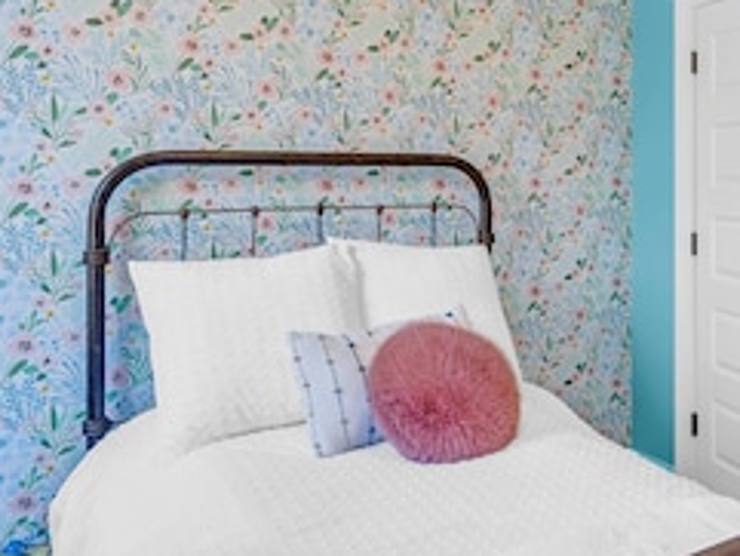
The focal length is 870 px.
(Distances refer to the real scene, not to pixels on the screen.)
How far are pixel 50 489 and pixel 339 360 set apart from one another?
964 mm

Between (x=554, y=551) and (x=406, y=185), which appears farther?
(x=406, y=185)

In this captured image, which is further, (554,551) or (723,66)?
(723,66)

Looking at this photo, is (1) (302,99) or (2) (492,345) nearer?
(2) (492,345)

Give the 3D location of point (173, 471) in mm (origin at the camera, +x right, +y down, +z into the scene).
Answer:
(-413, 421, 2162)

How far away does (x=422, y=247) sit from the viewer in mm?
2901

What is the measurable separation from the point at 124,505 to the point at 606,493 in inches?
40.9

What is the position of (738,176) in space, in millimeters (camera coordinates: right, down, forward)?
(1348, -364, 2971)

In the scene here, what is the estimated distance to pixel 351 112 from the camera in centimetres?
297

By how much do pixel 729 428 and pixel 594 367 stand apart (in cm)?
59

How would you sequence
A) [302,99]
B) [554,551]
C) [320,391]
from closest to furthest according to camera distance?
[554,551], [320,391], [302,99]

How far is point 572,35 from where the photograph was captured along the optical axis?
3.32 m

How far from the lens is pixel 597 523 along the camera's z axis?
1735 mm

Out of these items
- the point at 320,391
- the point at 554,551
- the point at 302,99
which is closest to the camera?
the point at 554,551

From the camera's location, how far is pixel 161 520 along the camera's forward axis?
195 cm

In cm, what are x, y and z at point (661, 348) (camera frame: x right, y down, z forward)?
(120, 29, 345)

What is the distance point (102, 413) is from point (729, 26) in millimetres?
2405

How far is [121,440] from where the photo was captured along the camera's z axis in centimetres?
247

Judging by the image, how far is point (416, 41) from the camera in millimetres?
3037

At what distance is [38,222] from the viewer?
262 cm

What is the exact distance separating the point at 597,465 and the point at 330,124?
147 centimetres

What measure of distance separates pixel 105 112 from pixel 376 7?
929mm

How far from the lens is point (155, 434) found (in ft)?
7.80
